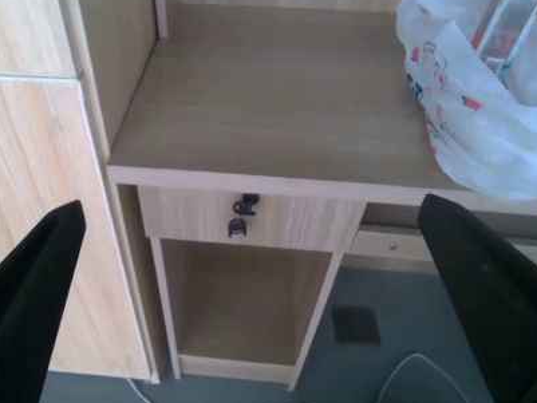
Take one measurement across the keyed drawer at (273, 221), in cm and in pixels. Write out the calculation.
Physical span ≈ 28.2 cm
Edges: (142, 212), (357, 227)
Apparent span = √((357 - 142)² + (227 - 212)²) = 216 px
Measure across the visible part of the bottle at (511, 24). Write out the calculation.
Physical span ≈ 5.3 cm
Edges: (486, 11), (526, 32)
Apparent span = √((526 - 486)² + (32 - 11)²) = 45 px
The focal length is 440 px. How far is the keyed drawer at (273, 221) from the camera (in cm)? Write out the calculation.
Depth = focal length × physical span / apparent span = 440 × 28.2 / 216 = 57.4 cm
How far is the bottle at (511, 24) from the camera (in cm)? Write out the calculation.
Depth = focal length × physical span / apparent span = 440 × 5.3 / 45 = 51.8 cm
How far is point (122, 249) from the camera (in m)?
0.636
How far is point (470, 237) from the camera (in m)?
0.105
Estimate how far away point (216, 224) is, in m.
0.578
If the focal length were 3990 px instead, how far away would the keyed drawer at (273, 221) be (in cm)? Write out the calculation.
Depth = focal length × physical span / apparent span = 3990 × 28.2 / 216 = 520.9 cm
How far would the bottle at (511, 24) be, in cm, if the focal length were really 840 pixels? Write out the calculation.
Depth = focal length × physical span / apparent span = 840 × 5.3 / 45 = 98.9 cm
